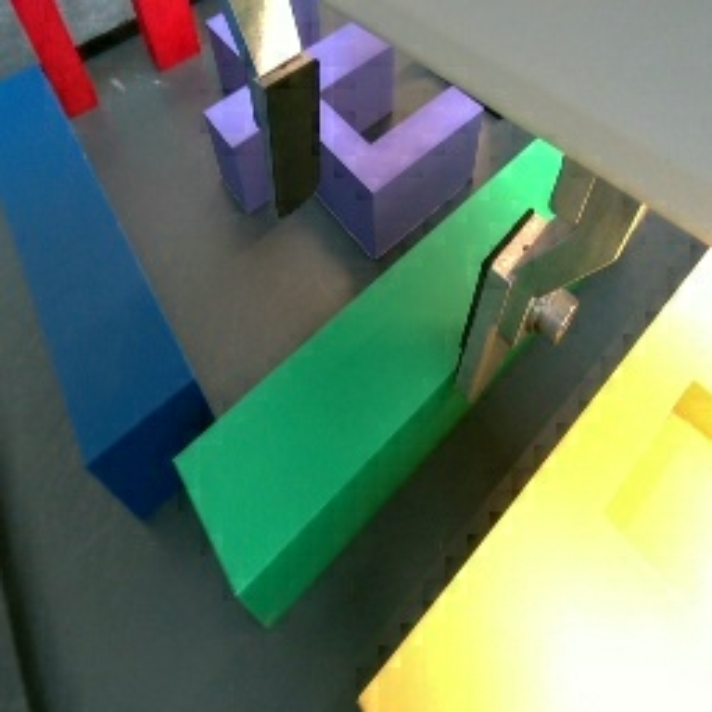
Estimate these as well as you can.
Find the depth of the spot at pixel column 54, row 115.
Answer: 21.0cm
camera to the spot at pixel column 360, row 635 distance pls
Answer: 13.6cm
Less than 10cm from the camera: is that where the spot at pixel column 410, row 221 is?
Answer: no
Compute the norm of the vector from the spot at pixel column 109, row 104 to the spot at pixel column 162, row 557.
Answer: 23.5cm
